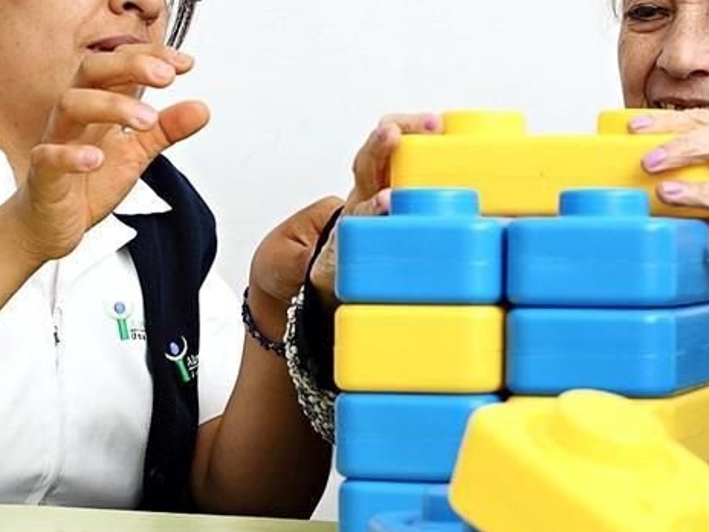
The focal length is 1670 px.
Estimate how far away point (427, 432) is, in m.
0.989
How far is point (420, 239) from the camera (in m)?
0.968
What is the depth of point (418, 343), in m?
0.976
